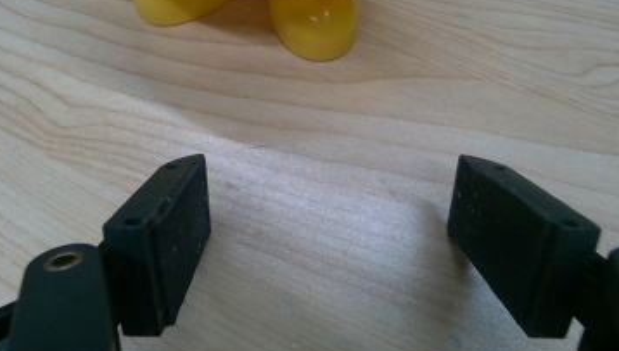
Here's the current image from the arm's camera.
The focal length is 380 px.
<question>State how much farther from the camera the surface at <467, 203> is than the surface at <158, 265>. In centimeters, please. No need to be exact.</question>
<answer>2cm.</answer>
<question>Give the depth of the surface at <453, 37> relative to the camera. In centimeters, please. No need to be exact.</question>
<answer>14cm.</answer>
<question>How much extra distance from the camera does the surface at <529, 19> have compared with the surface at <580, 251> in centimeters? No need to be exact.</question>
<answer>8cm.</answer>
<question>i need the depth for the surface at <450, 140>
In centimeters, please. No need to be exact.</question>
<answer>12cm.</answer>
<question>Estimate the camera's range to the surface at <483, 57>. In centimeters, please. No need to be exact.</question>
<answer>14cm.</answer>
